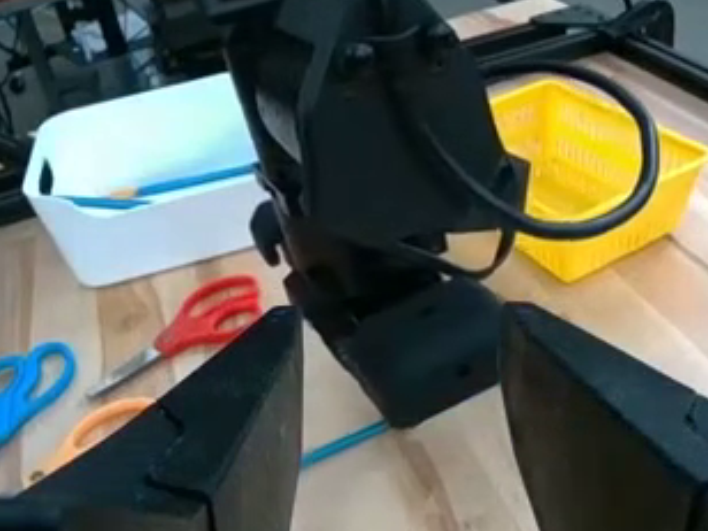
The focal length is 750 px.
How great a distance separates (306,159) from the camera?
0.204 m

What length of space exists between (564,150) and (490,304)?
294 millimetres

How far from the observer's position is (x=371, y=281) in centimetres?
30.7

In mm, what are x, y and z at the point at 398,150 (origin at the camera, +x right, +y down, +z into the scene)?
(13, -33, 211)

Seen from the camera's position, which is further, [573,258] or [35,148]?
[35,148]

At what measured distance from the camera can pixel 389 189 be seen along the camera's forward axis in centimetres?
21.4

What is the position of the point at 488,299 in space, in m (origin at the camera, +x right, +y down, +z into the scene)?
(0.051, 0.013, 0.285)

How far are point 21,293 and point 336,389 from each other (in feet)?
0.847

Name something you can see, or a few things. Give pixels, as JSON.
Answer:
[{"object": "yellow basket", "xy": [591, 189]}]

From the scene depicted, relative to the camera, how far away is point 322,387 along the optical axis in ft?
1.354

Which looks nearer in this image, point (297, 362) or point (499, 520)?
point (297, 362)

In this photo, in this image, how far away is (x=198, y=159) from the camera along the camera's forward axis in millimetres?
621

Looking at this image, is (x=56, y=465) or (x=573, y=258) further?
(x=573, y=258)

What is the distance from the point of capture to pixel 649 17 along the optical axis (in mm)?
682

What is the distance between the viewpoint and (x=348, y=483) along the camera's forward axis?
0.360m

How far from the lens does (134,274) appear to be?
51.4cm

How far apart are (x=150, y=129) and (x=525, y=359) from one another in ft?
1.784

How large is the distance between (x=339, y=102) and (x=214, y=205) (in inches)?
12.03
